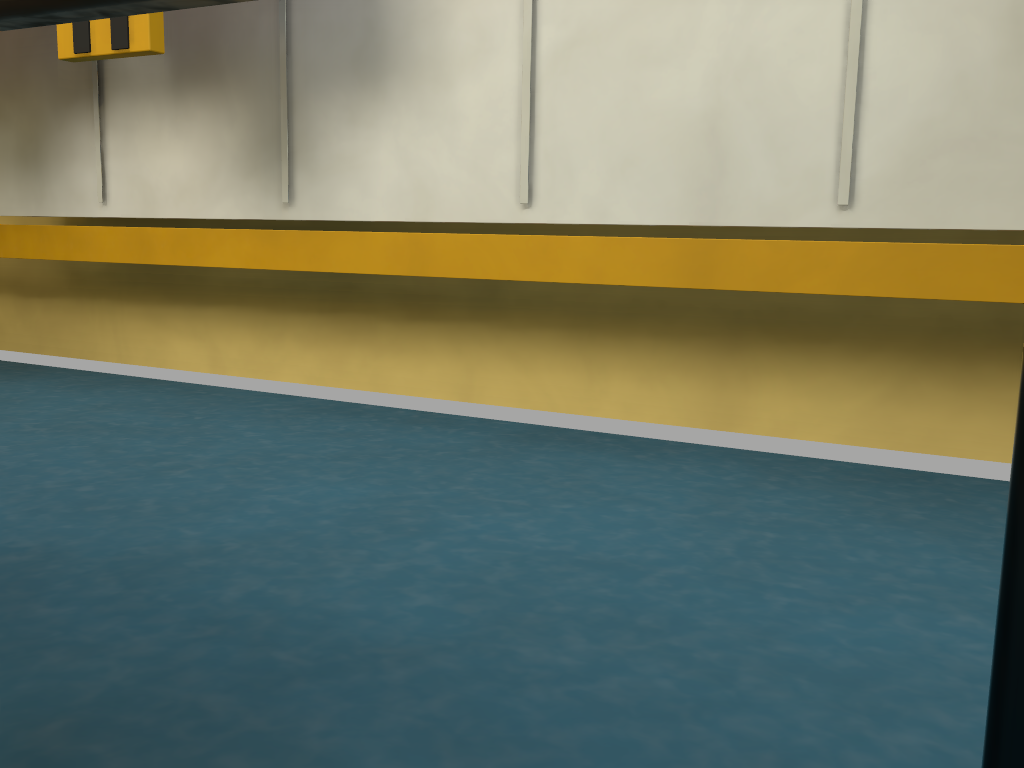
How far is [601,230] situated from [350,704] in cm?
190.6

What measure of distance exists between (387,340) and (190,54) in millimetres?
1071

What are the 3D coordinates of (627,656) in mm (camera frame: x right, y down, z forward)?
(146, 343, 1235)

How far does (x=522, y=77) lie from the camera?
8.229ft

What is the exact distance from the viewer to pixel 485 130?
2.594 m

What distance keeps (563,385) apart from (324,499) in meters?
1.119

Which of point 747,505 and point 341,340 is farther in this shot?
point 341,340

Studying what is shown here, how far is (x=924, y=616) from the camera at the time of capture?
1.386 m

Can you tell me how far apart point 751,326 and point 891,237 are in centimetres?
41.1

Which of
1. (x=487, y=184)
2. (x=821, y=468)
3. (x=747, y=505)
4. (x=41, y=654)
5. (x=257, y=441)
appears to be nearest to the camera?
(x=41, y=654)

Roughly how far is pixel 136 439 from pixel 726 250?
1.513 metres

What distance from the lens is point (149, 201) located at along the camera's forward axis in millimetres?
3202

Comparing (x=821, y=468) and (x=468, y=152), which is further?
(x=468, y=152)

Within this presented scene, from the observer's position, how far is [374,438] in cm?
250.0

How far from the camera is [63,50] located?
255.4cm

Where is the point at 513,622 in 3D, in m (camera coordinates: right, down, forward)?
(0.002, 0.325, 1.336)

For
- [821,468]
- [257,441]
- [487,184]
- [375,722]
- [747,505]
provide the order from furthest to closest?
1. [487,184]
2. [257,441]
3. [821,468]
4. [747,505]
5. [375,722]

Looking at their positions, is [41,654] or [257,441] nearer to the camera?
[41,654]

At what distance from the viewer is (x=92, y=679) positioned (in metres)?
1.144

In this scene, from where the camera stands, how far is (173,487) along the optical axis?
199.3 centimetres

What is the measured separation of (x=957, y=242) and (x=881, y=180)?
34.2cm

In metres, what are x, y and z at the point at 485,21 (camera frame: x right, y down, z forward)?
(-0.069, -0.944, 2.554)

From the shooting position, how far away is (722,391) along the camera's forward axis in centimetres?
266.8
